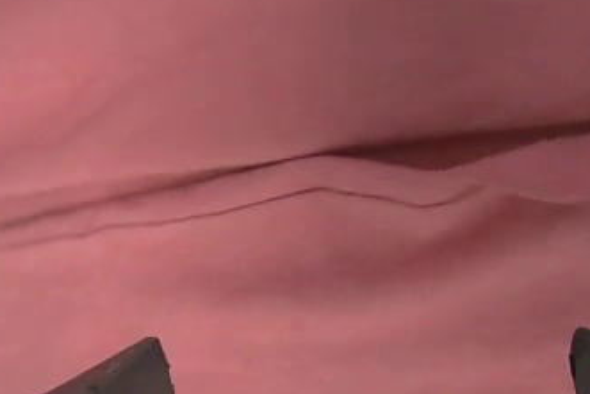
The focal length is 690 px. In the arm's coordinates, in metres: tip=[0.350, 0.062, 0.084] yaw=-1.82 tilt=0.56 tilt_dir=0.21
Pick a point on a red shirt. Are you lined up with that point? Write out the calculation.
Red shirt: pixel (341, 27)
Where the gripper would land: (434, 240)
Gap right in the picture ≈ -0.027 m
Gap up in the picture ≈ 0.060 m
Picture right, in the arm's axes = (cos(yaw), sin(yaw)) = (cos(-1.82), sin(-1.82)) = (-0.247, -0.969)
Picture up, in the arm's axes = (-sin(yaw), cos(yaw)) = (0.969, -0.247)
Move = gap right × picture right + gap up × picture up = -0.027 × (-0.247, -0.969) + 0.060 × (0.969, -0.247) = (0.065, 0.011) m
New position = tip + move = (0.350, 0.062) + (0.065, 0.011) = (0.415, 0.073) m
Length of the move = √(0.065² + 0.011²) = 0.066 m
Lined up (within 0.02 m)? 0.066 ≥ 0.02, so no
